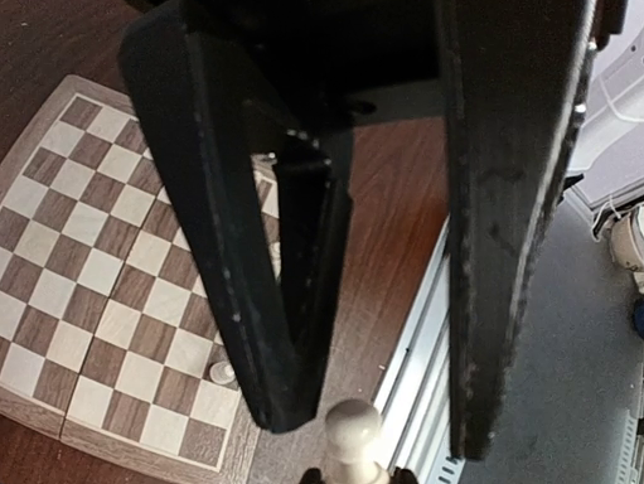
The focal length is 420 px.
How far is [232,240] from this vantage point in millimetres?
67

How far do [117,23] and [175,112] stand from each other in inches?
18.30

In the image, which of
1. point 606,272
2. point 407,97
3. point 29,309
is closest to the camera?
point 407,97

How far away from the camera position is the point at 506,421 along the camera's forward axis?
1.379 ft

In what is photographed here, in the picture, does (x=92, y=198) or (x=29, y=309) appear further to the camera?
(x=92, y=198)

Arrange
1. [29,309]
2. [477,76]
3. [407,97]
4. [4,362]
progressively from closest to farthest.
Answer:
[477,76], [407,97], [4,362], [29,309]

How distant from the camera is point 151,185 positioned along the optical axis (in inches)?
13.26

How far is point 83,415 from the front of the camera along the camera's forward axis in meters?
0.253

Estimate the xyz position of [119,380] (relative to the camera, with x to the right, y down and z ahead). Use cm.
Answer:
(-14.9, 9.7, 27.3)

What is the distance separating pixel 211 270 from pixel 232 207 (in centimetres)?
1.1

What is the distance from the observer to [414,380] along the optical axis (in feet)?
1.307

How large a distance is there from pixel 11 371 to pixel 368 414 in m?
0.293

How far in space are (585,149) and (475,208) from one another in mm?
393

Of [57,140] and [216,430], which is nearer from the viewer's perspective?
[216,430]

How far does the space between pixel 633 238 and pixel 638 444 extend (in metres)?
0.355

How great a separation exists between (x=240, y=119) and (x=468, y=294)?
0.158 feet

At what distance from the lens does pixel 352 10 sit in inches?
2.64

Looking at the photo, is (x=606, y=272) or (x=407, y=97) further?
(x=606, y=272)

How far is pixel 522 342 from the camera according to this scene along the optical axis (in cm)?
47.1

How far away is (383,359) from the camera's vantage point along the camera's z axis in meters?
0.394

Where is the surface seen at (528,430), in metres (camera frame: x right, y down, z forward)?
(0.245, 0.224, 0.429)

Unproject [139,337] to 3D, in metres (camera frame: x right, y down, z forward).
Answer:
(-0.137, 0.069, 0.291)

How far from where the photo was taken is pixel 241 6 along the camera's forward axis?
67 mm
